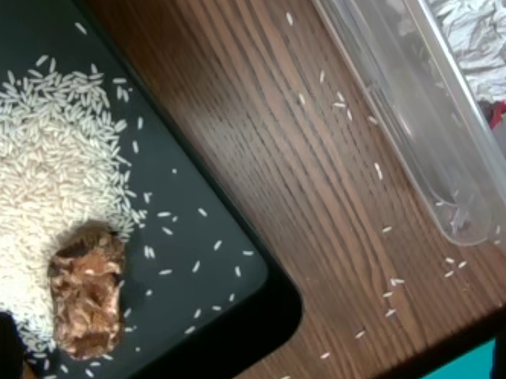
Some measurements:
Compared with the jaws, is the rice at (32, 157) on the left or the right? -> left
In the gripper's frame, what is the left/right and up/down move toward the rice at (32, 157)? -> left: 10.9 cm, then down: 2.9 cm
